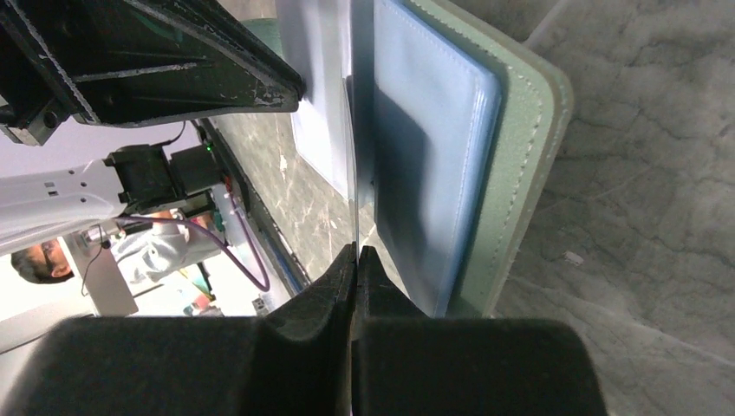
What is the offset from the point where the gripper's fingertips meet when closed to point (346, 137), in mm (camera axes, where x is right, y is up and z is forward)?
(-5, 46, 1)

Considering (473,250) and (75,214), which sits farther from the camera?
(75,214)

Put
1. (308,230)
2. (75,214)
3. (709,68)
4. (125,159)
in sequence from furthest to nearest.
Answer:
(125,159) → (75,214) → (308,230) → (709,68)

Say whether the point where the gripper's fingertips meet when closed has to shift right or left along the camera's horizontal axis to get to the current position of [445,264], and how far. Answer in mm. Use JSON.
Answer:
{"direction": "right", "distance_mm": 25}

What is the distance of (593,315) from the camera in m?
0.098

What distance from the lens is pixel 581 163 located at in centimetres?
8.5

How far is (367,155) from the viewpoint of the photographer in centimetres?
15.0

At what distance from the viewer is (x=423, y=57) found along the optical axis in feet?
0.289

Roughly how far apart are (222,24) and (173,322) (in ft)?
0.452

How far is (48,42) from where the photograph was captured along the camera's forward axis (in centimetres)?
12.4

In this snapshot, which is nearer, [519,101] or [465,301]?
[519,101]

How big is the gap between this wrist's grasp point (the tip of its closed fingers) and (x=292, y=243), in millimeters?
248

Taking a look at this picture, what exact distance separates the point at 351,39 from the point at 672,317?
0.371 ft

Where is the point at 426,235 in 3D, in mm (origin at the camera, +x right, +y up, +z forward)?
(16, -9, 113)

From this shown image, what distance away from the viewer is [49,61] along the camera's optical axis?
12.9 cm

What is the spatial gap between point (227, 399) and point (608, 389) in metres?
0.112

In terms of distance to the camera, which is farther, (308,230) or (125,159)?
(125,159)

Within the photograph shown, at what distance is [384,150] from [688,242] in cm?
8.9

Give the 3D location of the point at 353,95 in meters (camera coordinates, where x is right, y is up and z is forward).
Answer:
(-0.008, 0.040, 0.135)

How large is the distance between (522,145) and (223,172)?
532mm

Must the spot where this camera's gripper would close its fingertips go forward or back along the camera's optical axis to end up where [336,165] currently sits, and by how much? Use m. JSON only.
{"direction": "forward", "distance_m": 0.018}

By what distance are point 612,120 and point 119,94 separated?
0.572 feet

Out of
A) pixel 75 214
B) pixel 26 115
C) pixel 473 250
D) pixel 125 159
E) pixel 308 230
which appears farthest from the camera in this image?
pixel 125 159

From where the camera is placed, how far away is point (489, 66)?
6.7 cm

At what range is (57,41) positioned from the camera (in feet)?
0.415

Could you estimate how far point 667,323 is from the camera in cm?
8.2

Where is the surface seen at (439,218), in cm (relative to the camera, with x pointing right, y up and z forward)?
(1.7, -0.3, 10.2)
